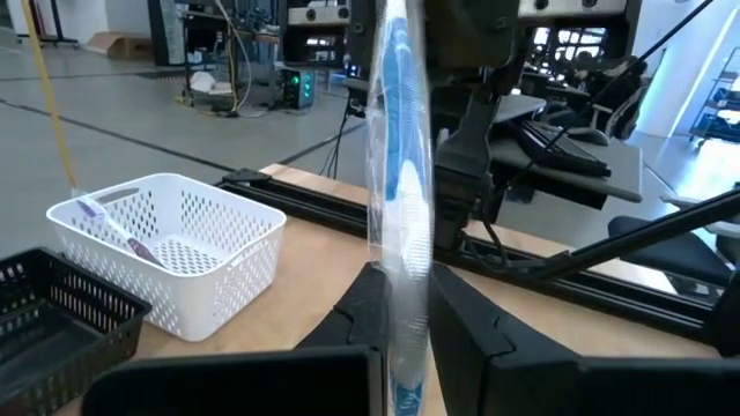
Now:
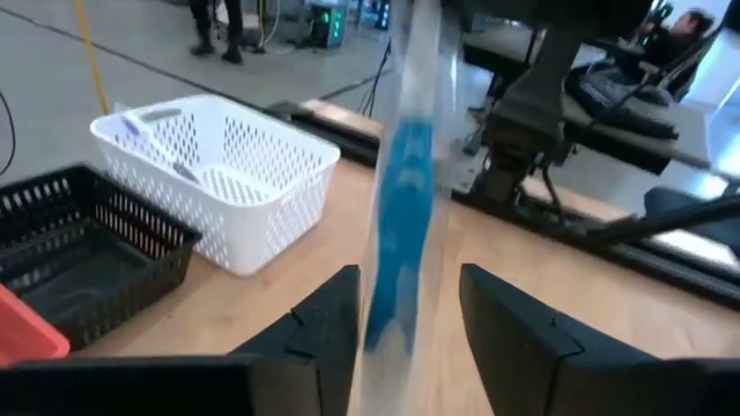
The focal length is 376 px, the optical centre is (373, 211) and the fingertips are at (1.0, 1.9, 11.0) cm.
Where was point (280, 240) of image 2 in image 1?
[231, 304]
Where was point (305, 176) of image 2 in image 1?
[255, 240]
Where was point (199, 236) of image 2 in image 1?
[149, 307]
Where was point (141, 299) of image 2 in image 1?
[90, 374]
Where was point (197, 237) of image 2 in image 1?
[147, 308]
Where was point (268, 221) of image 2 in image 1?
[216, 287]
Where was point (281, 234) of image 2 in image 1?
[232, 297]
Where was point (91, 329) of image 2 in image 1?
[37, 411]
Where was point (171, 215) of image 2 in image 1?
[124, 290]
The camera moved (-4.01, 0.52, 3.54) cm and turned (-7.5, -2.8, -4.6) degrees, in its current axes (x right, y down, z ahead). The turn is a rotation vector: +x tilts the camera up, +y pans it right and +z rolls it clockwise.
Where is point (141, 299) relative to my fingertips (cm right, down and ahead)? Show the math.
Same point in image 1: (90, 374)
Lens distortion: small
Without the rotation = (90, 374) rotated by (7.5, 2.8, 4.6) degrees = (119, 294)
Disparity in x = 119 - 141 = -22 px
Pixels from centre = 119 - 373 = -254 px
Depth = (focal length * move right - pixels from centre * move ahead) / disparity = (376 * (-4.01) - (-254) * 3.54) / (-22) = (-1507.76 - (-899.16)) / (-22) = -608.6 / (-22) = 27.7 cm
Right of the camera ~ -17.2 cm
Down from the camera ~ 6.6 cm
Offset = (right, down, depth) - fingertips = (-17.2, 6.6, 27.7) - (1.0, 1.9, 11.0) = (-18.2, 4.7, 16.7) cm
Between the fingers? no
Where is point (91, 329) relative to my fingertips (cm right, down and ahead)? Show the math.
Same point in image 1: (37, 411)
Lens distortion: small
Without the rotation = (37, 411) rotated by (7.5, 2.8, 4.6) degrees = (73, 321)
Disparity in x = 73 - 91 = -18 px
Pixels from centre = 73 - 373 = -300 px
Depth = (focal length * move right - pixels from centre * move ahead) / disparity = (376 * (-4.01) - (-300) * 3.54) / (-18) = (-1507.76 - (-1062)) / (-18) = -445.76 / (-18) = 24.8 cm
Right of the camera ~ -18.8 cm
Down from the camera ~ 7.9 cm
Offset = (right, down, depth) - fingertips = (-18.8, 7.9, 24.8) - (1.0, 1.9, 11.0) = (-19.8, 6.0, 13.8) cm
Between the fingers? no
